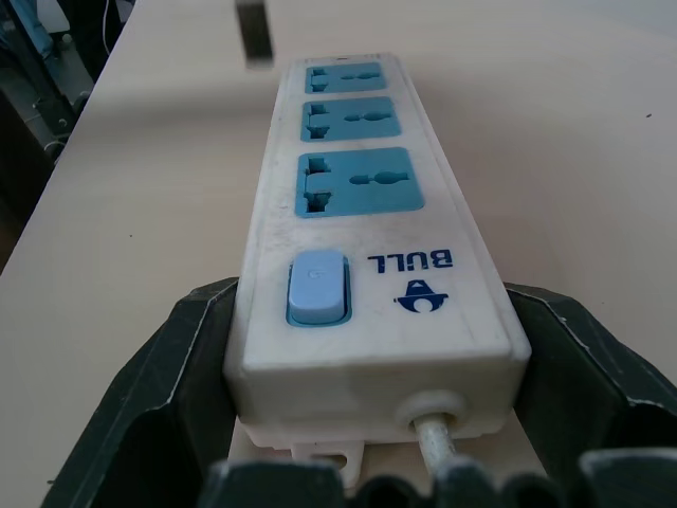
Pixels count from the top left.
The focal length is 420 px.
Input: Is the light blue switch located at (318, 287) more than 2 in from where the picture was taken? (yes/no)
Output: Yes
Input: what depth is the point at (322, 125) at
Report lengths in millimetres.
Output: 132 mm
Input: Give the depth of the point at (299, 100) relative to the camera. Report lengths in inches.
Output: 5.9 in
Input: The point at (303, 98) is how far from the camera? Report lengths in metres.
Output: 0.150 m
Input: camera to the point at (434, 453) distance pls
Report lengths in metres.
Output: 0.073 m
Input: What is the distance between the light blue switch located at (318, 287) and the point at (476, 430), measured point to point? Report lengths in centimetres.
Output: 4.2 cm
